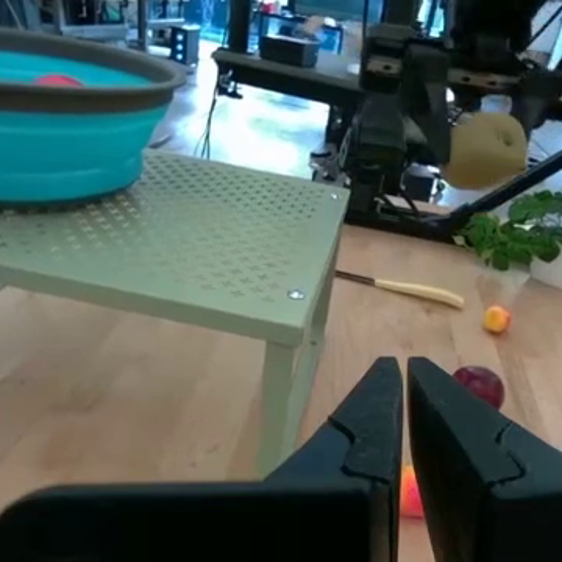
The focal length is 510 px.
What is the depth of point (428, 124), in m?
0.354
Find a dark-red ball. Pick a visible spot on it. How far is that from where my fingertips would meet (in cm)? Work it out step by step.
Where the fingertips would meet: at (400, 374), depth ≈ 11.0 cm
Dark-red ball: at (486, 380), depth ≈ 42.5 cm
Forward = object depth - fingertip depth = 42.5 - 11.0 = 31.5 cm
Right of the fingertips ≈ 10.2 cm
Down from the fingertips ≈ 6.0 cm
Total distance = √(forward² + right² + down²) = √(31.5² + 10.2² + 6.0²) = 33.6 cm
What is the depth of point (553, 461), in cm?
6.3
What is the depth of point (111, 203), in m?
0.326
